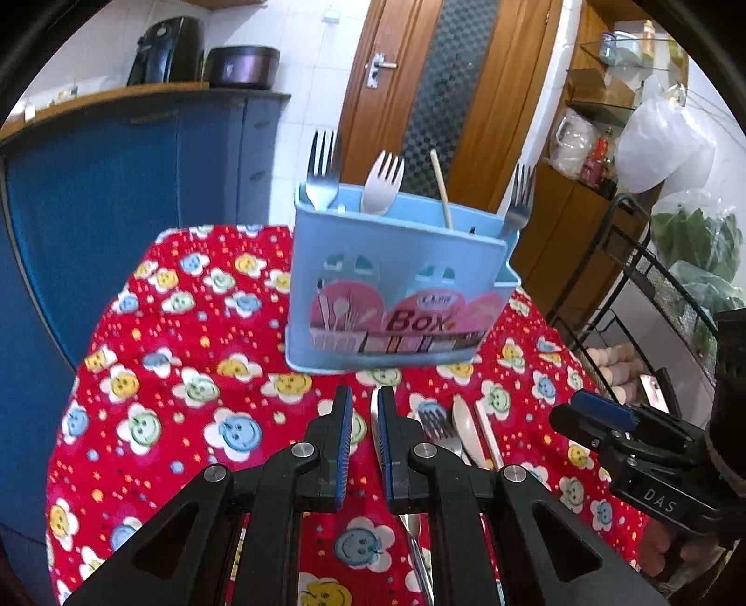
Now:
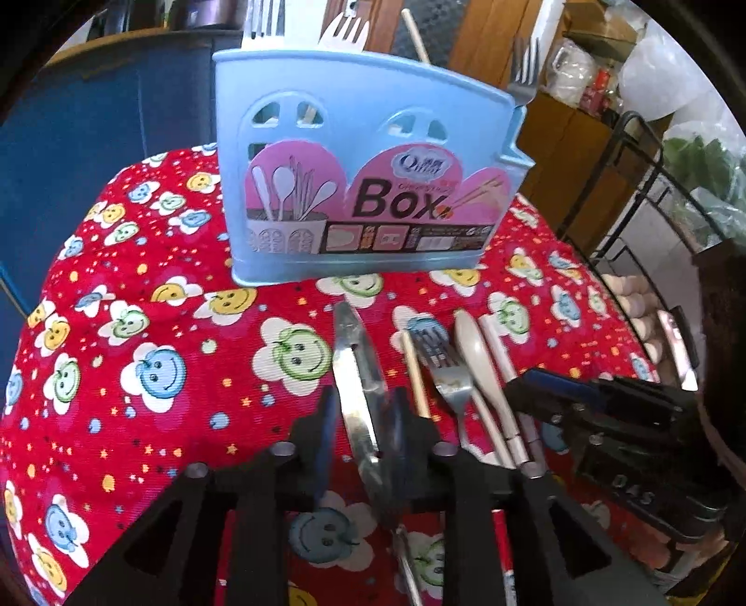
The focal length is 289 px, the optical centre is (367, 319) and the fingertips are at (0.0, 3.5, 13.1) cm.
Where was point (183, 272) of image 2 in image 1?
[243, 351]
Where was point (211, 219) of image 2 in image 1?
[262, 306]
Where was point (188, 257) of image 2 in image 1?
[246, 338]
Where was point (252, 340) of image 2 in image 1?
[312, 416]
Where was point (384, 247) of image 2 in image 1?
[405, 349]
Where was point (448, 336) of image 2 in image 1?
[446, 416]
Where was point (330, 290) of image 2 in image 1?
[365, 381]
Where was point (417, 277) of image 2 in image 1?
[427, 371]
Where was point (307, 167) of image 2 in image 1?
[358, 299]
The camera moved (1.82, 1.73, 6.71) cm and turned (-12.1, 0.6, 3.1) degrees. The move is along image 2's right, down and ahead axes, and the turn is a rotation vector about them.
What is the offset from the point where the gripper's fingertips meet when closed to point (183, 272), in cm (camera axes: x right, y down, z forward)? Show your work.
Match in image 1: (243, 351)
Lens distortion: too large to triangulate
Depth ≈ 17.3 cm
Right of the camera ≈ -13.0 cm
Down from the camera ≈ -3.4 cm
From the fingertips = (right, down, depth) − fingertips = (-13.0, -3.4, 17.3) − (0.0, 3.5, 13.1) = (-13.0, -6.9, 4.2) cm
Would closing now pinch that exact spot? no
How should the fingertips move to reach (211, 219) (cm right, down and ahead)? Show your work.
Match in image 1: (262, 306)
Lens distortion: too large to triangulate
Depth ≈ 20.9 cm
Right of the camera ≈ -13.2 cm
Down from the camera ≈ -8.5 cm
From the fingertips = (right, down, depth) − fingertips = (-13.2, -8.5, 20.9) − (0.0, 3.5, 13.1) = (-13.2, -12.0, 7.8) cm
Would closing now pinch that exact spot? no
